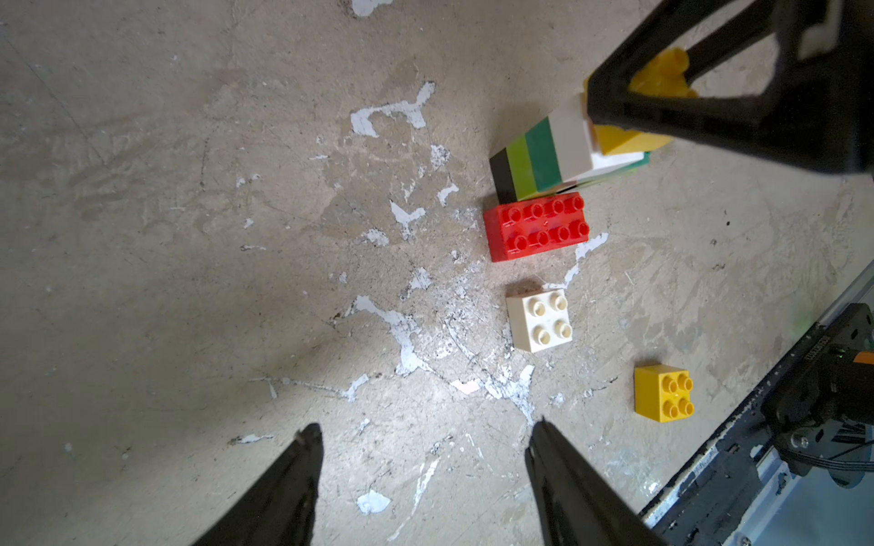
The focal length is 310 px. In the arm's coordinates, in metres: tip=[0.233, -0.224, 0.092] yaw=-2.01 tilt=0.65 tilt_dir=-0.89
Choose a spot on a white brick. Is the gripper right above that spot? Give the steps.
White brick: pixel (540, 321)
Where the gripper would land: (386, 378)
Error right in the picture ≈ 0.090 m
Error up in the picture ≈ 0.030 m
Picture right, in the arm's axes = (cos(yaw), sin(yaw)) = (cos(-2.01), sin(-2.01)) = (-0.425, -0.905)
Picture up, in the arm's axes = (-sin(yaw), cos(yaw)) = (0.905, -0.425)
Move = error right · picture right + error up · picture up = 0.090 · (-0.425, -0.905) + 0.030 · (0.905, -0.425) = (-0.011, -0.094) m
New position = tip + move = (0.233, -0.224) + (-0.011, -0.094) = (0.222, -0.318) m
Length of the move = √((-0.011)² + (-0.094)²) = 0.095 m
Lined up (within 0.02 m)? 0.095 ≥ 0.02, so no
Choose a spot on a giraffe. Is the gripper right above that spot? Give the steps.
Giraffe: pixel (549, 155)
Where the gripper would land: (386, 378)
Error right in the picture ≈ 0.072 m
Error up in the picture ≈ 0.110 m
Picture right, in the arm's axes = (cos(yaw), sin(yaw)) = (cos(-2.01), sin(-2.01)) = (-0.425, -0.905)
Picture up, in the arm's axes = (-sin(yaw), cos(yaw)) = (0.905, -0.425)
Move = error right · picture right + error up · picture up = 0.072 · (-0.425, -0.905) + 0.110 · (0.905, -0.425) = (0.069, -0.112) m
New position = tip + move = (0.233, -0.224) + (0.069, -0.112) = (0.302, -0.336) m
Length of the move = √(0.069² + (-0.112)²) = 0.132 m
Lined up (within 0.02 m)? 0.132 ≥ 0.02, so no
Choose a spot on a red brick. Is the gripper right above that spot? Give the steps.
Red brick: pixel (537, 226)
Where the gripper would land: (386, 378)
Error right in the picture ≈ 0.088 m
Error up in the picture ≈ 0.085 m
Picture right, in the arm's axes = (cos(yaw), sin(yaw)) = (cos(-2.01), sin(-2.01)) = (-0.425, -0.905)
Picture up, in the arm's axes = (-sin(yaw), cos(yaw)) = (0.905, -0.425)
Move = error right · picture right + error up · picture up = 0.088 · (-0.425, -0.905) + 0.085 · (0.905, -0.425) = (0.040, -0.116) m
New position = tip + move = (0.233, -0.224) + (0.040, -0.116) = (0.273, -0.340) m
Length of the move = √(0.040² + (-0.116)²) = 0.123 m
Lined up (within 0.02 m)? 0.123 ≥ 0.02, so no
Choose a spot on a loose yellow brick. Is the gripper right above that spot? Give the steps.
Loose yellow brick: pixel (661, 392)
Where the gripper would land: (386, 378)
Error right in the picture ≈ 0.191 m
Error up in the picture ≈ -0.019 m
Picture right, in the arm's axes = (cos(yaw), sin(yaw)) = (cos(-2.01), sin(-2.01)) = (-0.425, -0.905)
Picture up, in the arm's axes = (-sin(yaw), cos(yaw)) = (0.905, -0.425)
Move = error right · picture right + error up · picture up = 0.191 · (-0.425, -0.905) + (-0.019) · (0.905, -0.425) = (-0.098, -0.165) m
New position = tip + move = (0.233, -0.224) + (-0.098, -0.165) = (0.135, -0.389) m
Length of the move = √((-0.098)² + (-0.165)²) = 0.192 m
Lined up (within 0.02 m)? 0.192 ≥ 0.02, so no
